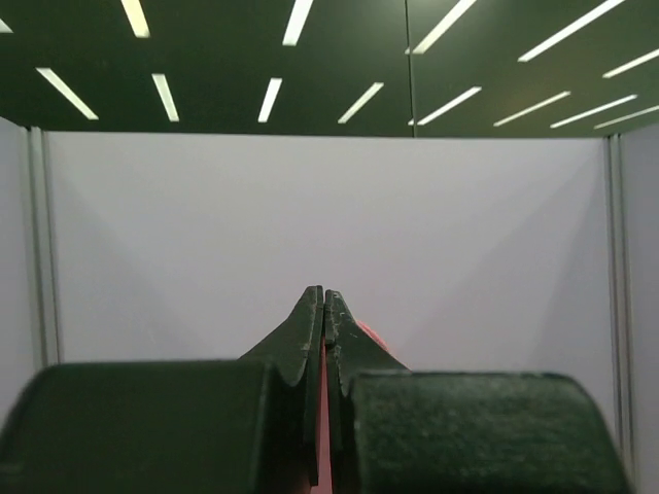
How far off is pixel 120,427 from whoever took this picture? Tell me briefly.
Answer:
In this image, the depth of pixel 120,427 is roughly 3.1 cm.
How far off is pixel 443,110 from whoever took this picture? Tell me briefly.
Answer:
In this image, the depth of pixel 443,110 is roughly 362.2 cm.
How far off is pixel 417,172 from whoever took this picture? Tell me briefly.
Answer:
In this image, the depth of pixel 417,172 is roughly 83.3 cm.
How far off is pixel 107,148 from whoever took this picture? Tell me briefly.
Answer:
In this image, the depth of pixel 107,148 is roughly 69.6 cm.
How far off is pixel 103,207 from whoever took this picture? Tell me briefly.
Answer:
In this image, the depth of pixel 103,207 is roughly 69.3 cm.
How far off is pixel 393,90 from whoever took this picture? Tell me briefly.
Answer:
In this image, the depth of pixel 393,90 is roughly 356.7 cm.
